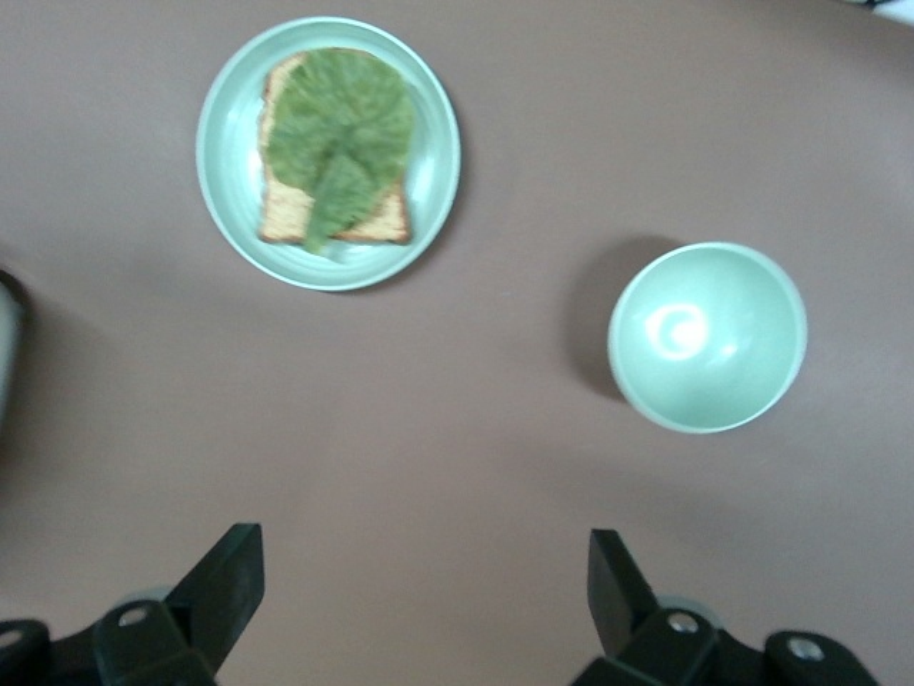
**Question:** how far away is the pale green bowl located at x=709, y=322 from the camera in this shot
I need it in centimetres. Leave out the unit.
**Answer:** 42.7

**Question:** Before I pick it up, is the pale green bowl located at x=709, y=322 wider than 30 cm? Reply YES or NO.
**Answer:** NO

